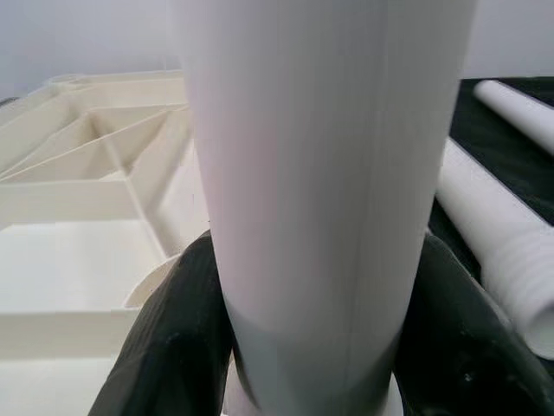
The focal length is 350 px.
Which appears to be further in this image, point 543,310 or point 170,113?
point 170,113

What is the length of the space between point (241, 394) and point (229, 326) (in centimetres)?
1.9

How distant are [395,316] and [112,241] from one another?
197 mm

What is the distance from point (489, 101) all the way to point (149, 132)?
0.36 metres

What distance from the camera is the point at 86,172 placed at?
0.28 metres

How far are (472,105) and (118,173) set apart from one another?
0.39 meters

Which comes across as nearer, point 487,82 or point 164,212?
point 164,212

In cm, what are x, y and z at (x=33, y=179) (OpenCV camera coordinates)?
(-18.6, -1.8, 26.4)

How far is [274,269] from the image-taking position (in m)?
0.05

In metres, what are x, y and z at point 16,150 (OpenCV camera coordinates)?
(-0.244, -0.049, 0.325)

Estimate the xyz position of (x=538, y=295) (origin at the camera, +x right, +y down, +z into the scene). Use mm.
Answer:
(103, 36, 136)

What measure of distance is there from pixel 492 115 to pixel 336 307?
0.41 meters

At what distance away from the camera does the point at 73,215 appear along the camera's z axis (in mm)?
233

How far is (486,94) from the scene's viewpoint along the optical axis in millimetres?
389

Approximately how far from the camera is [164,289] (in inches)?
2.43

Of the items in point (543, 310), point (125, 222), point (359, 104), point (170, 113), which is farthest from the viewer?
point (170, 113)

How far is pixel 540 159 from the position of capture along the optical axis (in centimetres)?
29.5

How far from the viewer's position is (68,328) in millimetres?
142

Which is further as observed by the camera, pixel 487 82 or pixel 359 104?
pixel 487 82

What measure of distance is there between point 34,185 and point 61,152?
9.1cm

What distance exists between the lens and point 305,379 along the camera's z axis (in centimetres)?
5.9

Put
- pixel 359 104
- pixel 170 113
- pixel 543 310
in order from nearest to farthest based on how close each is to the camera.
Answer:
pixel 359 104 → pixel 543 310 → pixel 170 113

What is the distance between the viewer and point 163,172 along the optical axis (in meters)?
0.27
